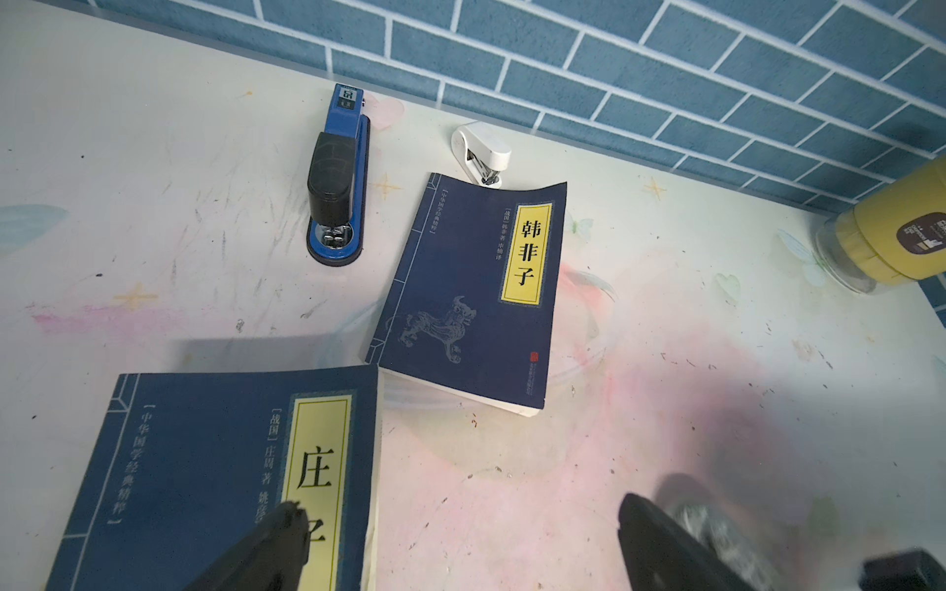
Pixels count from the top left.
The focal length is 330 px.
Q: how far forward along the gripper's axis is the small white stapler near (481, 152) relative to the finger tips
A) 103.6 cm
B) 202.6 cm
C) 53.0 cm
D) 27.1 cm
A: D
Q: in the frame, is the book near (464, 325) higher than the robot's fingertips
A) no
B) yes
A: B
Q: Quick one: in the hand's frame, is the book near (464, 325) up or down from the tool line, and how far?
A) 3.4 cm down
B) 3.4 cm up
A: A
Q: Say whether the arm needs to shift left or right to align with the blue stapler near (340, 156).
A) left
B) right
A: A
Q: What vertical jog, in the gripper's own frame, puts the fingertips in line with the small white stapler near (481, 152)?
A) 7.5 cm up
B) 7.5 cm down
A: A
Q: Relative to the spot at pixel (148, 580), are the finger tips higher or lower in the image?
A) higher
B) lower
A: A
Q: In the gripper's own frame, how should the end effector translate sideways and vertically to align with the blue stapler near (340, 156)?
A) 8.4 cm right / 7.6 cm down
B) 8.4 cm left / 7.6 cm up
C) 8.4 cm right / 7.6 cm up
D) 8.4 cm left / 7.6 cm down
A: B
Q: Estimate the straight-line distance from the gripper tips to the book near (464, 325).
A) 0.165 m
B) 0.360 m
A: A
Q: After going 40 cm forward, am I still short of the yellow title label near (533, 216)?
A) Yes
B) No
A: B
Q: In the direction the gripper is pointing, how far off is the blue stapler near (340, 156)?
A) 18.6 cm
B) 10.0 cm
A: A
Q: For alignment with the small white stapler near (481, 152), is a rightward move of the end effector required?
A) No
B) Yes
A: B
